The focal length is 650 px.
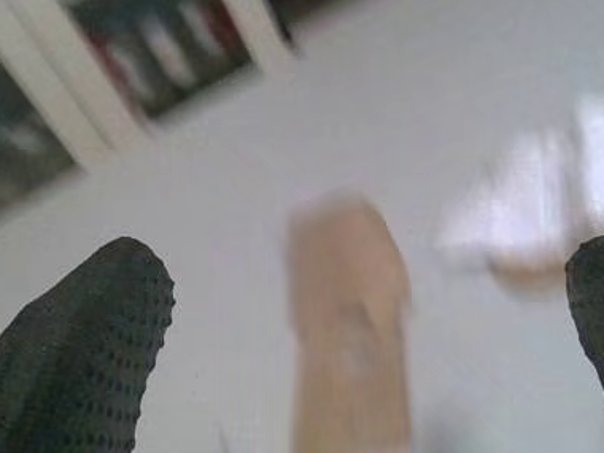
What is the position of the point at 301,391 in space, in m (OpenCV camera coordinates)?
(-0.001, 0.081, 0.315)

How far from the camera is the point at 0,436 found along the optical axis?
6.1 centimetres

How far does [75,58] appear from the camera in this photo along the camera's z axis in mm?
989

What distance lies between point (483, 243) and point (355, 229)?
0.275 feet

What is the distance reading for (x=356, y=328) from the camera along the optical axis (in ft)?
1.085

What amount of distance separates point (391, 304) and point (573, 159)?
0.121 m

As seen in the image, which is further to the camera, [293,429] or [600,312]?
[293,429]

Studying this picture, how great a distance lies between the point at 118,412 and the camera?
0.077 meters

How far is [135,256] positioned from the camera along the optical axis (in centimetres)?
9.0

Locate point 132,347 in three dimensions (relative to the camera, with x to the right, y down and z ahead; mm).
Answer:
(-22, 16, 83)

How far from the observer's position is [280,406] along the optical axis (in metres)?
0.313

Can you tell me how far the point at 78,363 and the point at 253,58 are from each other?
3.468ft

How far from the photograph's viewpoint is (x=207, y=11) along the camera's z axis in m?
1.024

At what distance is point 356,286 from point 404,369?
0.212 feet

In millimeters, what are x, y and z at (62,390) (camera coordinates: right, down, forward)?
(-25, 17, 66)

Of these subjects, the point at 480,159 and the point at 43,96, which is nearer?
the point at 480,159

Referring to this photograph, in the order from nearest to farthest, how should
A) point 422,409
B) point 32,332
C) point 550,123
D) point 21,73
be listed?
point 32,332, point 422,409, point 550,123, point 21,73

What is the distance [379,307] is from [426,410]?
70mm

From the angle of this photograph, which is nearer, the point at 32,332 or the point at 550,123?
the point at 32,332

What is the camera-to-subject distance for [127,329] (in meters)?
0.082

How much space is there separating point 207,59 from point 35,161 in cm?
32.8

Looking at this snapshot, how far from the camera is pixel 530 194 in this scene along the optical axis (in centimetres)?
34.0

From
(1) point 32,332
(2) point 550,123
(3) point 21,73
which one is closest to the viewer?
(1) point 32,332
